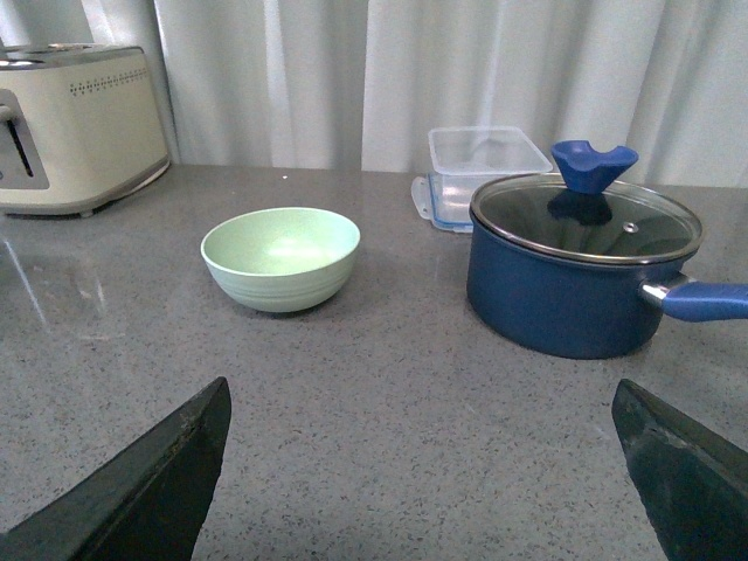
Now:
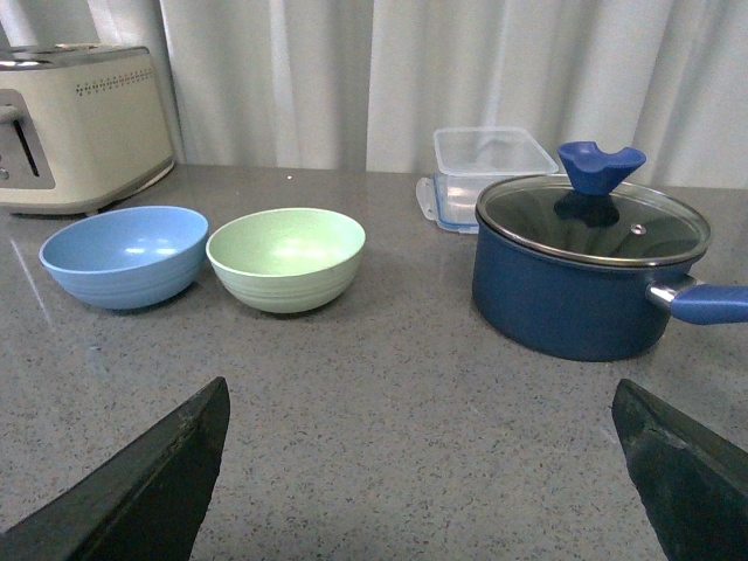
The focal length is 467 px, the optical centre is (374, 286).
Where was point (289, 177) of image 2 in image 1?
[284, 176]
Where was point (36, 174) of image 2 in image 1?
[30, 175]
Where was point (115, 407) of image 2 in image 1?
[110, 407]
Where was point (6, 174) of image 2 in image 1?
[1, 174]
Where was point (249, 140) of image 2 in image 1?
[244, 140]
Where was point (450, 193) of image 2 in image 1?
[445, 192]
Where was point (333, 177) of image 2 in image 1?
[329, 176]
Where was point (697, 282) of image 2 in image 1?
[689, 279]
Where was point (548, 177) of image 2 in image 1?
[542, 175]
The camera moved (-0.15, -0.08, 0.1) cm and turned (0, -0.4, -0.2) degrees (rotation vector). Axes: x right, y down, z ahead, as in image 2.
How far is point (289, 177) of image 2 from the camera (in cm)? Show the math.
Same point in image 1: (284, 176)
Lens distortion: small
Corrected for the turn = (284, 176) rotated by (0, 0.4, 0.2) degrees = (288, 176)
Shift in x = 288 - 289 = -1 px, too small to triangulate
Depth by eye ~ 71.0 cm
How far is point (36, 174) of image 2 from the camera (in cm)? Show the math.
Same point in image 1: (30, 175)
Lens distortion: small
Corrected for the turn = (30, 175) rotated by (0, 0.4, 0.2) degrees = (35, 174)
Shift in x = 35 - 36 = -1 px, too small to triangulate
Depth by eye ~ 52.7 cm
